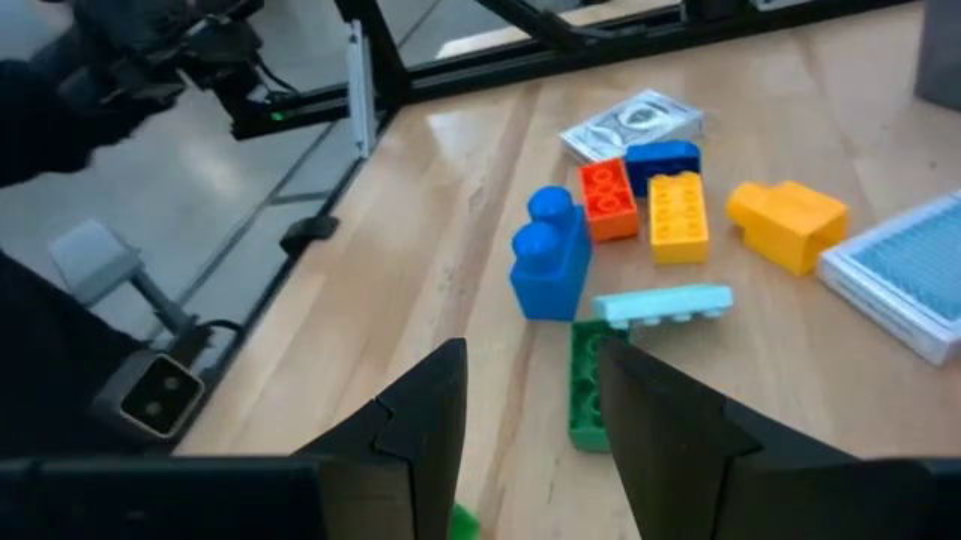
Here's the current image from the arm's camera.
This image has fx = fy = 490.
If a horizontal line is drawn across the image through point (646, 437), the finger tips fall above it.
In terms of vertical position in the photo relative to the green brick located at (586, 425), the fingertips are further up.
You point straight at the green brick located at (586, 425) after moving 3.7 centimeters right and 9.0 centimeters down.
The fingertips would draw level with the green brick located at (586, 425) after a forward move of 9.0 centimeters.
